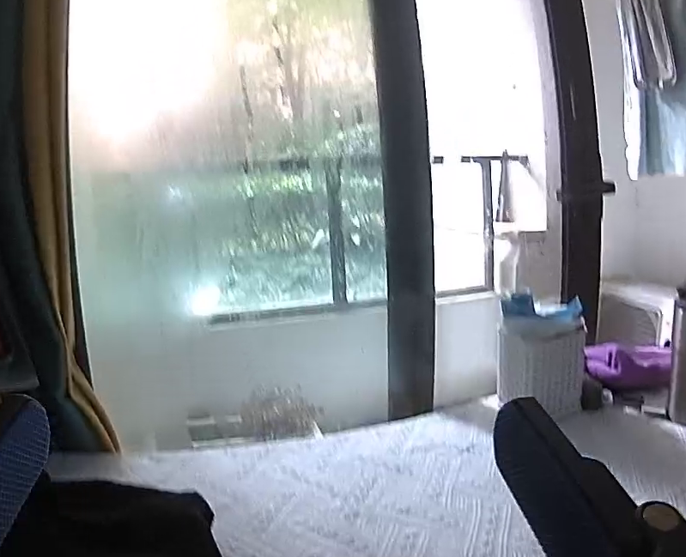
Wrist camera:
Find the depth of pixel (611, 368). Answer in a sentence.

I'd say 671 millimetres.

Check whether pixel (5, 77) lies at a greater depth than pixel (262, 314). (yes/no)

no

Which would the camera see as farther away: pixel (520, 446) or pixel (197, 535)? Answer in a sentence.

Pixel (197, 535) is the farther one.

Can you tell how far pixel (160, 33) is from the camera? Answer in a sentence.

I'd say 578 millimetres.

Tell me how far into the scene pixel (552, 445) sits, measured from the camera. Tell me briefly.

92 millimetres from the camera.

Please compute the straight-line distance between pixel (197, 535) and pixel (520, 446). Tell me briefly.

Approximately 366 millimetres.

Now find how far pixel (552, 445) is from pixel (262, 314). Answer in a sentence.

It comes to 636 millimetres.

